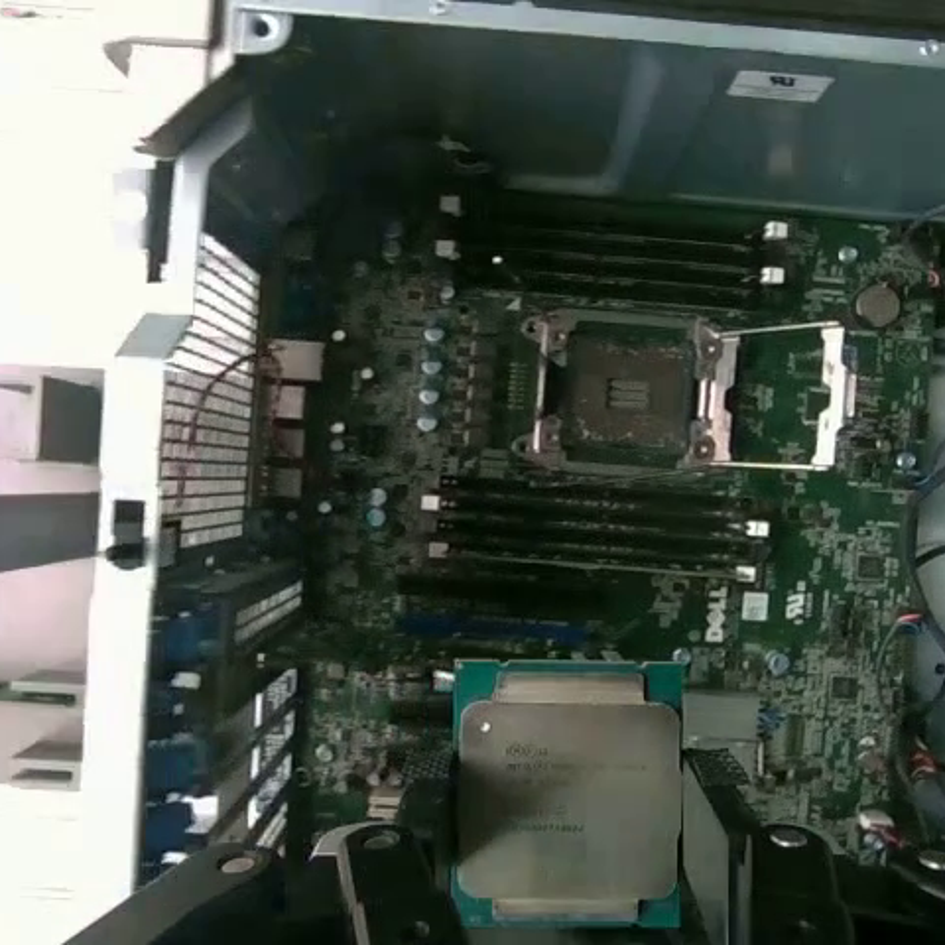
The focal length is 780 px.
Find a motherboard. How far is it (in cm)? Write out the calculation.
Location: (613, 432)
Endpoints: (304, 507), (898, 527)
Size in pixels = √((898 − 304)² + (527 − 507)²) = 594 px
Real size ≈ 28.2 cm
Depth = focal length × real size / size in pixels = 780 × 28.2 / 594 = 37.0 cm
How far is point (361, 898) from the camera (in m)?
0.091
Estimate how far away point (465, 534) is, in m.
0.363
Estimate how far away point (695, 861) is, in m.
0.131
